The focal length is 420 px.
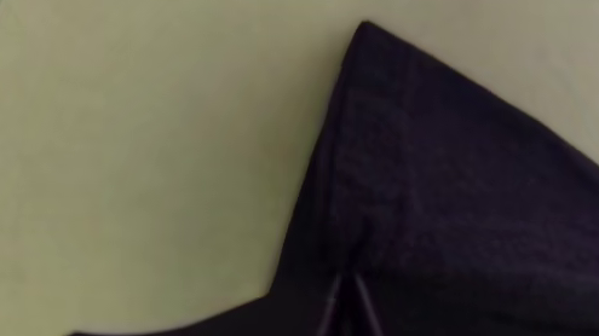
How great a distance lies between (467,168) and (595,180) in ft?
0.36

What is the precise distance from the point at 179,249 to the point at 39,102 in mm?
101

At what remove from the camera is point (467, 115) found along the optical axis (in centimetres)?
20.4

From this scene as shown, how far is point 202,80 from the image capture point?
185mm

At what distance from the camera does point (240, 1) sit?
184 mm

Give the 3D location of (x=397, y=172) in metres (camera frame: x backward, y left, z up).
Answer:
(-0.195, -0.047, -0.002)

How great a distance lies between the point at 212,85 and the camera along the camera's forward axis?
0.19 m

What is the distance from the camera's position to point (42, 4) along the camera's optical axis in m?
0.17

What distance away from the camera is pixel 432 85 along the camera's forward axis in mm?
201

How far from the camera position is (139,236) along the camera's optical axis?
188mm

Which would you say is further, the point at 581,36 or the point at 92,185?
the point at 581,36

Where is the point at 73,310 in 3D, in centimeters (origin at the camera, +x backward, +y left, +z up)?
(-18.6, 12.0, -7.3)

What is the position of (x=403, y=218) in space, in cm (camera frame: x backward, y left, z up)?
(-19.4, -5.0, -2.4)

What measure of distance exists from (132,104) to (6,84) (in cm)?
7.3

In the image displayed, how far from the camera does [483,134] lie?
8.11 inches

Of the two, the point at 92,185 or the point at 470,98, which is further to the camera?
the point at 470,98

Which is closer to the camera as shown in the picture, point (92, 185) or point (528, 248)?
point (92, 185)

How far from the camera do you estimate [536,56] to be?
0.21m

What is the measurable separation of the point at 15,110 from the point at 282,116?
0.14 meters

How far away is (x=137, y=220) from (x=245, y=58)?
91 mm

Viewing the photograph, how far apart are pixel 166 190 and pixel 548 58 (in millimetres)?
226
